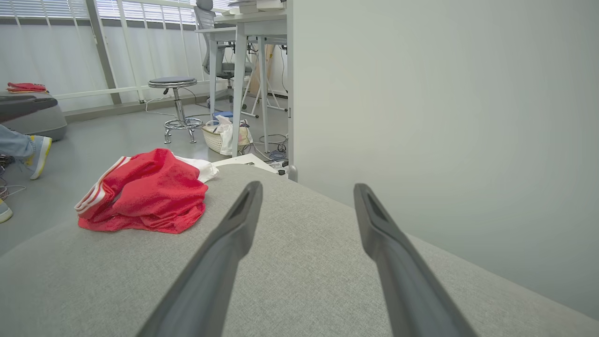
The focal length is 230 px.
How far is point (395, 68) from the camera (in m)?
0.50
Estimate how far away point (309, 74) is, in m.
0.67
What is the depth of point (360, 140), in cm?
61.9
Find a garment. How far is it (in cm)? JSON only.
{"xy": [150, 197], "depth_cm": 35.0}
